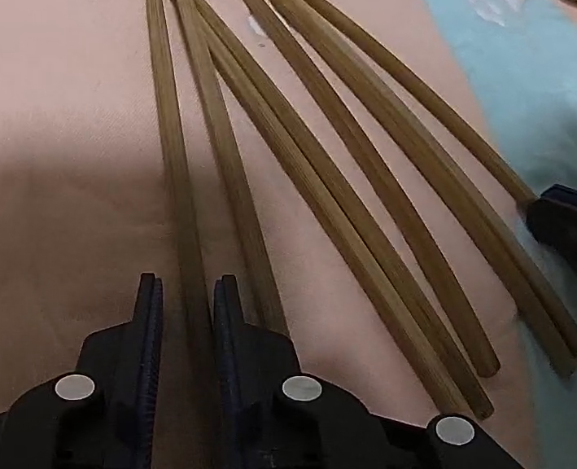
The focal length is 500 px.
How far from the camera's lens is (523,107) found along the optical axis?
0.235 meters

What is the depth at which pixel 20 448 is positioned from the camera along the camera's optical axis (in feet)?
0.201

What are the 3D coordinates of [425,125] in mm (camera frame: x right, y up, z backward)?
(58, 43, -200)

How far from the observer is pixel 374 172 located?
172 millimetres

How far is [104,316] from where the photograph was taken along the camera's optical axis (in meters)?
0.121

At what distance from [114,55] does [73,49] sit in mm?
16

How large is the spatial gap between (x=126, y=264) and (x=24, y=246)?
0.029 meters

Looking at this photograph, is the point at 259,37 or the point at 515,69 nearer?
the point at 259,37

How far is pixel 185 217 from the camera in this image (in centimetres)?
14.1

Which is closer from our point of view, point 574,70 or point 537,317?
point 537,317

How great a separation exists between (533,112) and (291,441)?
0.226m

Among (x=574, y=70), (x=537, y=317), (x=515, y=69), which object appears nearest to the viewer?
(x=537, y=317)

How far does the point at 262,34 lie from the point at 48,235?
0.407 feet

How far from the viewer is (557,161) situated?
0.725ft

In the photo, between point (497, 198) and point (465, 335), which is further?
point (497, 198)

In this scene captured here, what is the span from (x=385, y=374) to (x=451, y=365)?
2.2cm

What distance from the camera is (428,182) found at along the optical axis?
7.19 inches

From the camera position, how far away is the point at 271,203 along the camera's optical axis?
0.155 metres

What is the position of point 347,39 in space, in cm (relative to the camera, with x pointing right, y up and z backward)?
(2.9, 8.8, -21.7)

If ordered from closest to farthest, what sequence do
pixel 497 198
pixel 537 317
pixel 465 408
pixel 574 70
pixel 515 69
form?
pixel 465 408 → pixel 537 317 → pixel 497 198 → pixel 515 69 → pixel 574 70

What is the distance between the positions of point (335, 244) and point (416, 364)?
44 millimetres

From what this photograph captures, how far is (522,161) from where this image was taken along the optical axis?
0.211m

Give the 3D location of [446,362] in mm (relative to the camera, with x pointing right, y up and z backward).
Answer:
(49, -39, -144)
